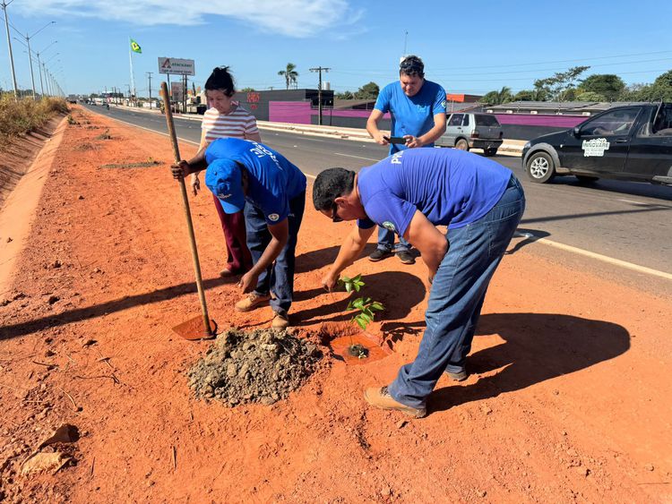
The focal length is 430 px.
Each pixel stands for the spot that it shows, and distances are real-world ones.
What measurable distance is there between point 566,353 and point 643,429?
75cm

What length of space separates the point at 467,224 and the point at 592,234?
4607 millimetres

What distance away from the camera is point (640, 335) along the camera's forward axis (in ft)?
10.7

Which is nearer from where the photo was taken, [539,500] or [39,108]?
[539,500]

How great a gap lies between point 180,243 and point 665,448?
4.90 metres

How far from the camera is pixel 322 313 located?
3695 mm

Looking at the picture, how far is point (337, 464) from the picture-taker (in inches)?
84.8

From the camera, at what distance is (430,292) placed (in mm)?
2387

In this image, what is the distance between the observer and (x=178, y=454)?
225cm

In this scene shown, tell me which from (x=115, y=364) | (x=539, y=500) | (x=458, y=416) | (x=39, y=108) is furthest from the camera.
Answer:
(x=39, y=108)

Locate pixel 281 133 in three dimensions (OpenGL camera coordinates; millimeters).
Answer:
(-3660, 7985, -28969)

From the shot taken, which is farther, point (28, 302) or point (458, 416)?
point (28, 302)

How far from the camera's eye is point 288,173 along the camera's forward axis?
10.1 feet

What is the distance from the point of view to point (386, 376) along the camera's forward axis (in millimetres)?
2885

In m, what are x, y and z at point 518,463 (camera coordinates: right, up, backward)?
(0.92, -1.07, -2.17)

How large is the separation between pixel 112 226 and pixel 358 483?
5327mm

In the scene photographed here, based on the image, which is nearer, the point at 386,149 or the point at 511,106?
the point at 386,149

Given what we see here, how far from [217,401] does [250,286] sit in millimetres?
1413

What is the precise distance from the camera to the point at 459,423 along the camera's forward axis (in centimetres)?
244

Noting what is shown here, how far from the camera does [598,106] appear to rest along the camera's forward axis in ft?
85.6

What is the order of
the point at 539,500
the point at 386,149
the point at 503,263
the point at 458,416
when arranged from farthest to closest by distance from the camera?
1. the point at 386,149
2. the point at 503,263
3. the point at 458,416
4. the point at 539,500

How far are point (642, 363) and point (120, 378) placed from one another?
351 centimetres

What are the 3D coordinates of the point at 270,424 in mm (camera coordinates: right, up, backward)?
(-374, -981, -2434)
